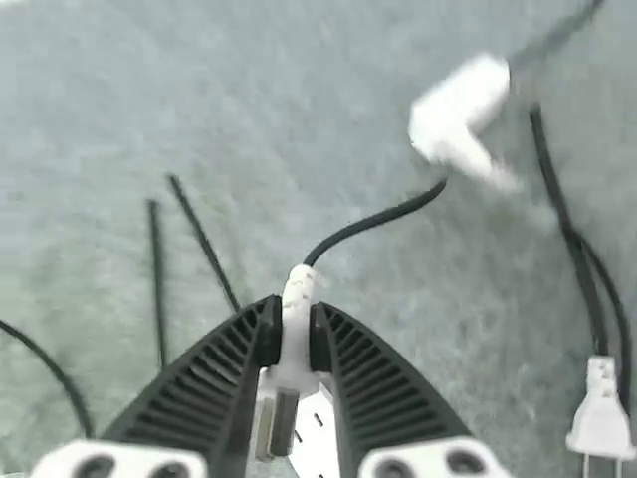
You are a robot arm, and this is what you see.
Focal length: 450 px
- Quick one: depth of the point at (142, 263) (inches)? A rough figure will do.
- 11 inches
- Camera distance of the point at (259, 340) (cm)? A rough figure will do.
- 12 centimeters
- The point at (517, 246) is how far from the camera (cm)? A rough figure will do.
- 22 centimeters
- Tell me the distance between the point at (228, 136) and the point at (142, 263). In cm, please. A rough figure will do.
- 9 centimeters
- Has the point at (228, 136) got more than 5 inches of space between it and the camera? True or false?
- true
